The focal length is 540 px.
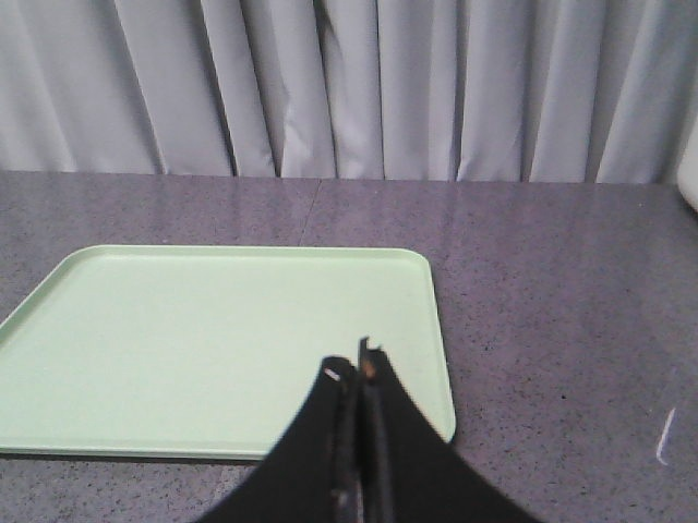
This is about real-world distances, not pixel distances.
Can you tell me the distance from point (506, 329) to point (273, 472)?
1.422ft

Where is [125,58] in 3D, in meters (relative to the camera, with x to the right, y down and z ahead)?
(-0.298, -0.259, 0.736)

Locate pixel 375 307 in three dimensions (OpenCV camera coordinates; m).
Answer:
(0.028, 0.054, 0.495)

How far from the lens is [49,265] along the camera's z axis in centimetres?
58.3

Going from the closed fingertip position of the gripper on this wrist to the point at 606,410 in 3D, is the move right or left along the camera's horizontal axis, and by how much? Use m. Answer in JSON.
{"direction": "right", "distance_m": 0.187}

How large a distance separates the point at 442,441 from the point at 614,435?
356 millimetres

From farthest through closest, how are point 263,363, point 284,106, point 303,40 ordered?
point 284,106 → point 303,40 → point 263,363

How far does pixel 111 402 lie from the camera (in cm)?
40.1

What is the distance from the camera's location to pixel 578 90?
702 mm

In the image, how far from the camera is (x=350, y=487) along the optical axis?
0.256ft

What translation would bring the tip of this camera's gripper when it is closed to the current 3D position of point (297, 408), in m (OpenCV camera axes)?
(-0.038, 0.084, 0.276)

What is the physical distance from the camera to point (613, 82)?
2.294 ft

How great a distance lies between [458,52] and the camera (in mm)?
707

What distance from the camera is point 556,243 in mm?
610

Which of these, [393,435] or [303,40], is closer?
[393,435]

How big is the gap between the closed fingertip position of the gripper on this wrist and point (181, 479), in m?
0.28

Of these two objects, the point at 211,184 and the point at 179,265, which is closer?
the point at 179,265

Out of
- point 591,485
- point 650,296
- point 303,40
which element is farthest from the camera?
point 303,40

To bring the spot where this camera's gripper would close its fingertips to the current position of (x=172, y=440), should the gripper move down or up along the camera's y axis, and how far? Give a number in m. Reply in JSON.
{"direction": "down", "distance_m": 0.099}

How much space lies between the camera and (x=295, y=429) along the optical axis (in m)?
0.08

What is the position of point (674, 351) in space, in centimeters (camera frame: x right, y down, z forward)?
(27.2, 8.5, 44.8)

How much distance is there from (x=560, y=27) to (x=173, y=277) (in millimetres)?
539

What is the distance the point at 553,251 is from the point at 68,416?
19.31 inches

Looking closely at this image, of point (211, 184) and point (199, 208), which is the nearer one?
point (199, 208)

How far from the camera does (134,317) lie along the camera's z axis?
48.8cm

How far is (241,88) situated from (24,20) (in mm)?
294

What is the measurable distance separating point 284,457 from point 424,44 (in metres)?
0.70
